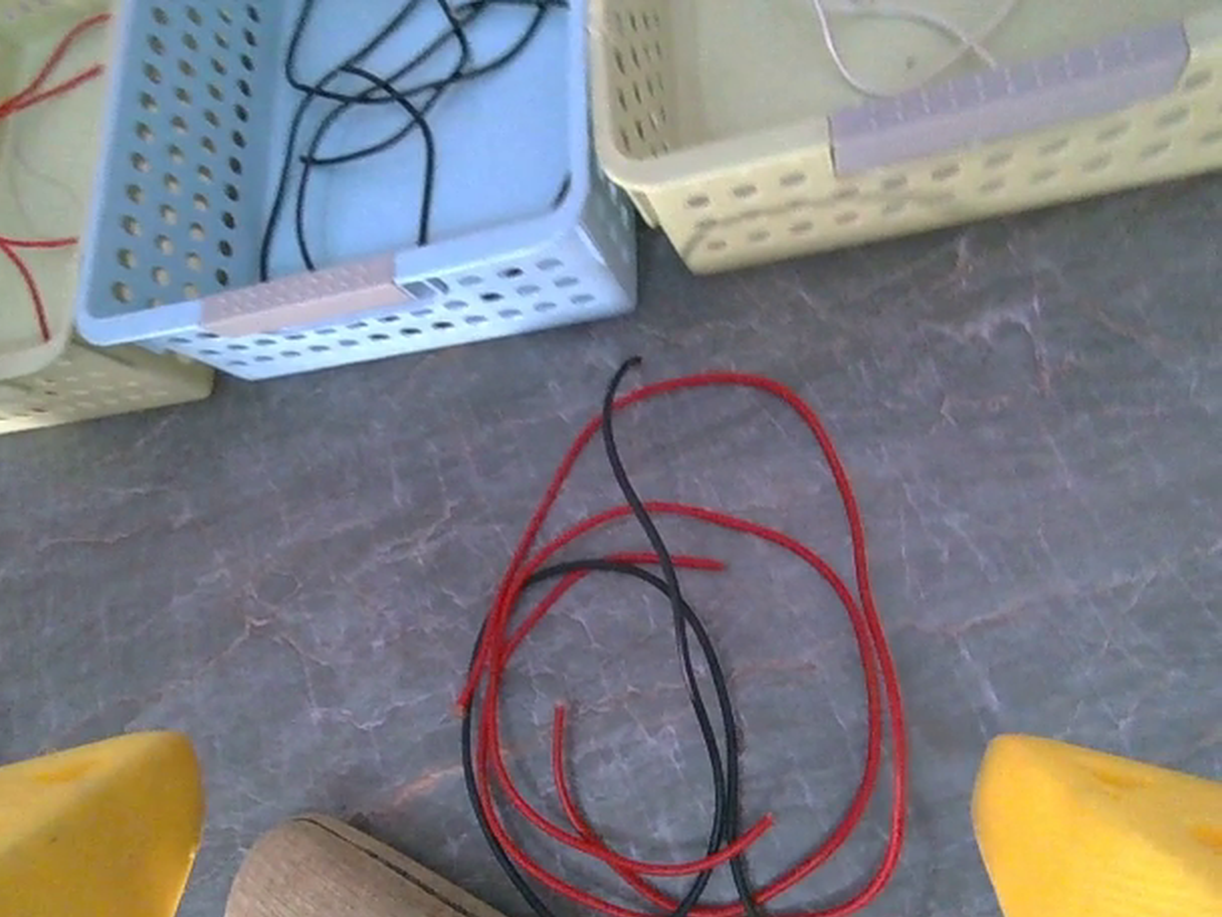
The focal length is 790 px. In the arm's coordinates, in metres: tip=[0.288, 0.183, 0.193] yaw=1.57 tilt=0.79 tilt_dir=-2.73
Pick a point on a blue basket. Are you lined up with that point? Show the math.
Blue basket: at (531, 250)
Going straight down, the gripper lands at: (795, 717)
Offset right in the picture ≈ -0.055 m
Offset up in the picture ≈ 0.133 m
Picture right, in the arm's axes = (cos(yaw), sin(yaw)) = (cos(1.57), sin(1.57)) = (0.001, 1.000)
Picture up, in the arm's axes = (-sin(yaw), cos(yaw)) = (-1.000, 0.001)
Move = offset right * picture right + offset up * picture up = -0.055 * (0.001, 1.000) + 0.133 * (-1.000, 0.001) = (-0.133, -0.055) m
Target = tip + move = (0.288, 0.183) + (-0.133, -0.055) = (0.155, 0.128) m
Distance to move = sqrt((-0.133)^2 + (-0.055)^2) = 0.144 m
Lined up (within 0.02 m)? 0.144 >= 0.02, so no
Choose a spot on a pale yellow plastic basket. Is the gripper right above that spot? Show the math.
Pale yellow plastic basket: at (742, 145)
Going straight down, the gripper lands at: (795, 717)
Offset right in the picture ≈ 0.008 m (as if seen from straight overhead; perspective puts the point's pixel left of the landing spot)
Offset up in the picture ≈ 0.152 m
Picture right, in the arm's axes = (cos(yaw), sin(yaw)) = (cos(1.57), sin(1.57)) = (0.001, 1.000)
Picture up, in the arm's axes = (-sin(yaw), cos(yaw)) = (-1.000, 0.001)
Move = offset right * picture right + offset up * picture up = 0.008 * (0.001, 1.000) + 0.152 * (-1.000, 0.001) = (-0.152, 0.008) m
Target = tip + move = (0.288, 0.183) + (-0.152, 0.008) = (0.136, 0.191) m
Distance to move = sqrt((-0.152)^2 + 0.008^2) = 0.152 m
Lined up (within 0.02 m)? 0.152 >= 0.02, so no
